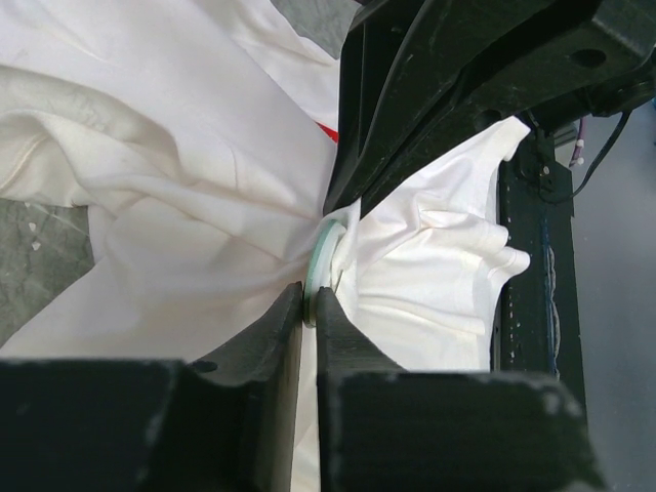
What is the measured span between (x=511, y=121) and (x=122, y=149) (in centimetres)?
37.2

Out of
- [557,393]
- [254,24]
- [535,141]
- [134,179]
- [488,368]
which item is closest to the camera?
[557,393]

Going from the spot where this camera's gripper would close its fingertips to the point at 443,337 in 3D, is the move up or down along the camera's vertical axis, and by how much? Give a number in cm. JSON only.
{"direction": "down", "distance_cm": 5.9}

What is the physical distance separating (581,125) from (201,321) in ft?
1.86

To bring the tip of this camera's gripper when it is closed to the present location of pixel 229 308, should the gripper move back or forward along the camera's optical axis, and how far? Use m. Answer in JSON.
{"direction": "forward", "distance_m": 0.033}

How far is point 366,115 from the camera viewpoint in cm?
14.9

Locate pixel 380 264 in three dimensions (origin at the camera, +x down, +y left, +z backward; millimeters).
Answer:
(13, -44, -324)

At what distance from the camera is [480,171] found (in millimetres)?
419

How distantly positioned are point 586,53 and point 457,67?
1.16 inches

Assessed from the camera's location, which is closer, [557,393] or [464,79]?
[557,393]

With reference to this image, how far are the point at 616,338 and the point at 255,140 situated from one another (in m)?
0.52

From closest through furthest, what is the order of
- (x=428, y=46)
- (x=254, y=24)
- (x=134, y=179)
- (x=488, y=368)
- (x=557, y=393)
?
(x=557, y=393) → (x=428, y=46) → (x=134, y=179) → (x=254, y=24) → (x=488, y=368)

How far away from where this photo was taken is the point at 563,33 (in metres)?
0.09

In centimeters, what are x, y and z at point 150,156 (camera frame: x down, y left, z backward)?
(-4.2, 8.1, -18.3)

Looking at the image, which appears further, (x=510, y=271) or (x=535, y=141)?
(x=535, y=141)

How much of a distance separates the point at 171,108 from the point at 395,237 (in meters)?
0.19

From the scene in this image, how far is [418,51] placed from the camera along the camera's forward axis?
0.346ft

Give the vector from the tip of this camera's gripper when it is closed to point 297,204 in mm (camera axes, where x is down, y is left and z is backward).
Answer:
(-38, 7, -35)

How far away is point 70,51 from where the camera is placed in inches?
7.68

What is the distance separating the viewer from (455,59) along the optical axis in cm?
10.5

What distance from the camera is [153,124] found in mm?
181

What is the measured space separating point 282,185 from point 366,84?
60 millimetres

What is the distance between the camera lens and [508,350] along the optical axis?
0.39 meters

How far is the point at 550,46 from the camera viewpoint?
0.09 m

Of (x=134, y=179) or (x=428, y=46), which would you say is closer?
(x=428, y=46)

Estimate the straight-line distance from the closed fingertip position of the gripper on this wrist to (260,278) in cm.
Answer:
3.5

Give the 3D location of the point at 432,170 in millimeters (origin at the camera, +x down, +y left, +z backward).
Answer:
(-74, -101, -384)
